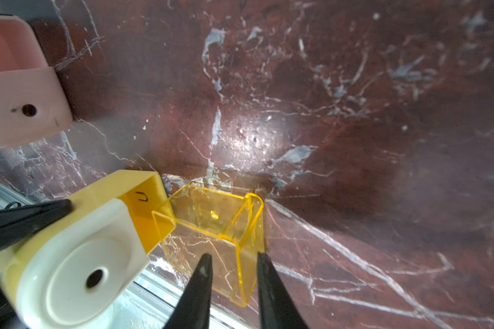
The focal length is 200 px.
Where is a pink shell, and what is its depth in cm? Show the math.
Pixel: (9, 100)
Opposite edges: (15, 16), (15, 147)
Apparent span = 147 - 16 = 131 px
Actual span ≈ 8.7 cm
Depth = focal length · actual span / apparent span = 200 · 8.7 / 131 = 13.3 cm
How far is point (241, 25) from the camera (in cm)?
8.4
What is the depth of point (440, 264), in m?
0.086
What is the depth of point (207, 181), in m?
0.130
